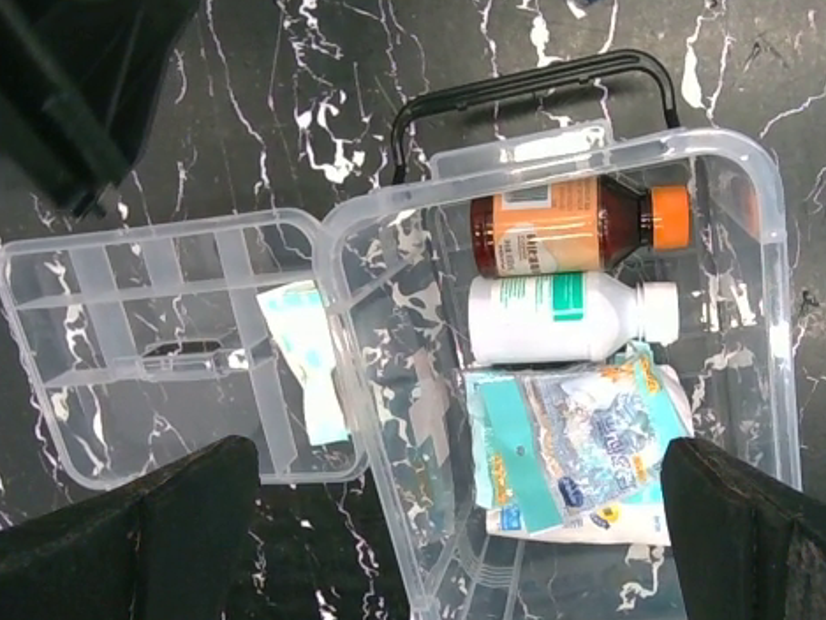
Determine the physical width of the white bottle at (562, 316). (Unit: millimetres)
roughly 41 millimetres

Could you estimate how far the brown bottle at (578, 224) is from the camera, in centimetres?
It's 31.0 centimetres away.

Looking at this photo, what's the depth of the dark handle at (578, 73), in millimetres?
It's 258 millimetres away.

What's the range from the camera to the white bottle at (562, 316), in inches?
Maybe 12.9 inches.

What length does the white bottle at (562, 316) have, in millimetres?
About 100 millimetres, I think.

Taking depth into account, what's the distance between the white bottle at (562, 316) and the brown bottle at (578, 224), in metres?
Estimated: 0.043 metres.

